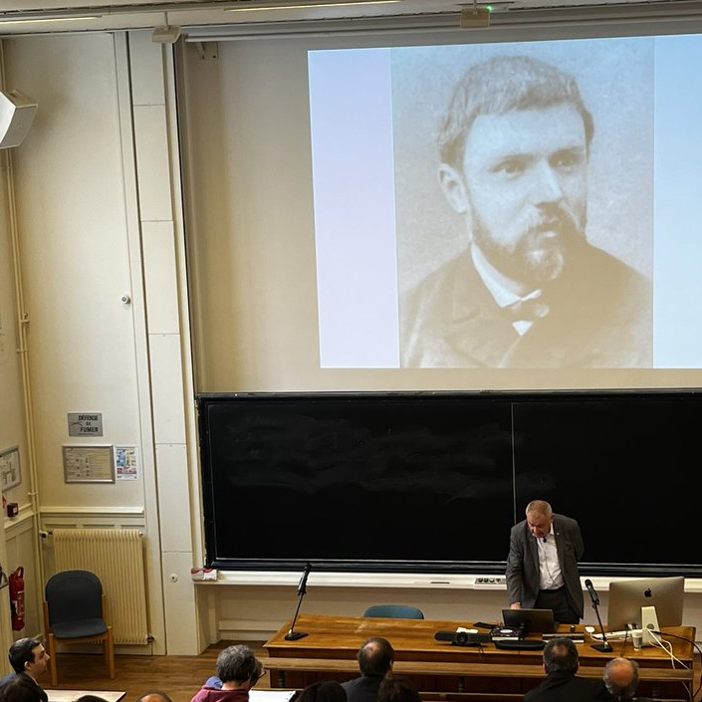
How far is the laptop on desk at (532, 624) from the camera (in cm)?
741.0
